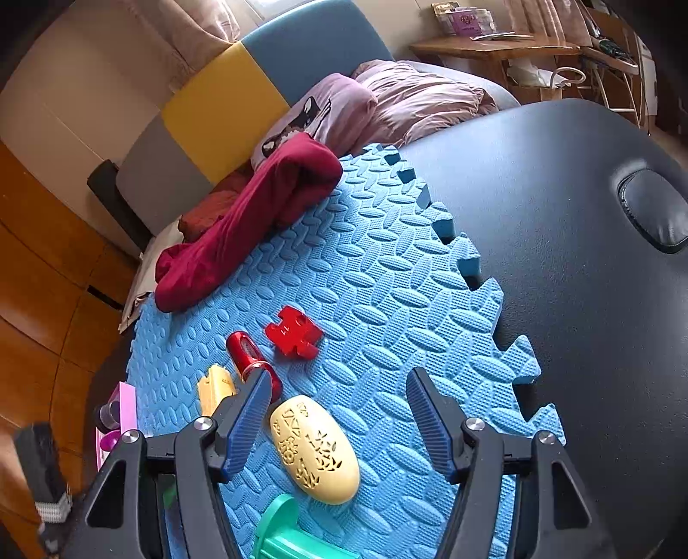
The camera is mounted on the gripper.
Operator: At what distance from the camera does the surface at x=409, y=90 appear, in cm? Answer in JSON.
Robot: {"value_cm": 35.8}
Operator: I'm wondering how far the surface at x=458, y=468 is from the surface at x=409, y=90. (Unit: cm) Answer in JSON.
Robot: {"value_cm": 53.2}
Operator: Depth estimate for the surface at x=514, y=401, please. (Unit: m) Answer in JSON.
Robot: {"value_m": 0.117}
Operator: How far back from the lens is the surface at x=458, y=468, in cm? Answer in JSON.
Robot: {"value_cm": 5.7}
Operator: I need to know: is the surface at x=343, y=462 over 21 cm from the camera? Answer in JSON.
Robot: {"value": false}
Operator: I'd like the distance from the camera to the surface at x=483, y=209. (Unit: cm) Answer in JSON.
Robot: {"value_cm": 19.4}
